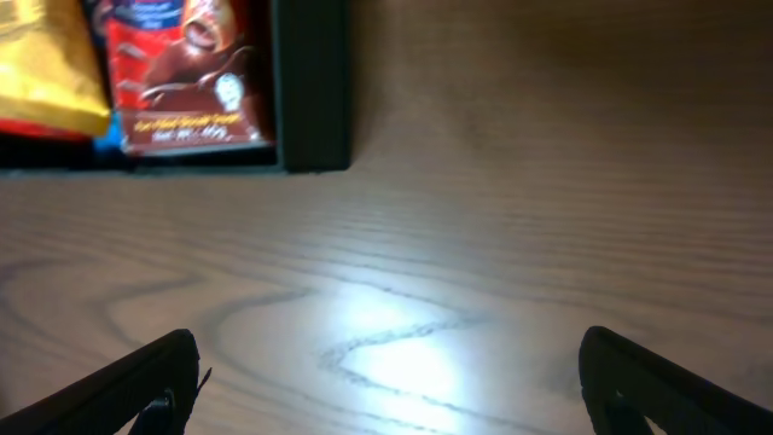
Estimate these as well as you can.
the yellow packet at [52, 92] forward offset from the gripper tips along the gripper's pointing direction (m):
0.112
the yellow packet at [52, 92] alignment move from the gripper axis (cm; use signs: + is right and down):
[-15.2, -4.9]
